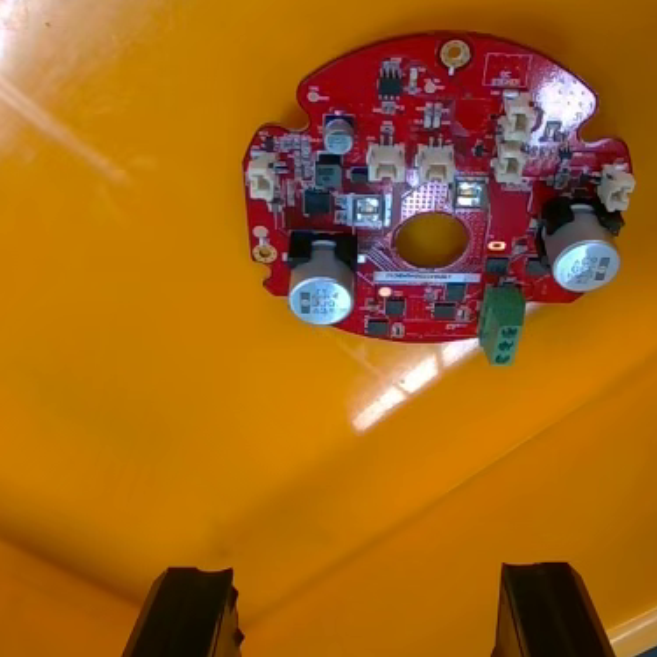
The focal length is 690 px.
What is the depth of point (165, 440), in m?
0.222
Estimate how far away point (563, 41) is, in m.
0.157
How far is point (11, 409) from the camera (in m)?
0.214
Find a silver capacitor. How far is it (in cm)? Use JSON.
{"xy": [323, 288], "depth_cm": 16.2}
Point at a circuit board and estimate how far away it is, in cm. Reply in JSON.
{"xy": [379, 139], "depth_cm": 15.5}
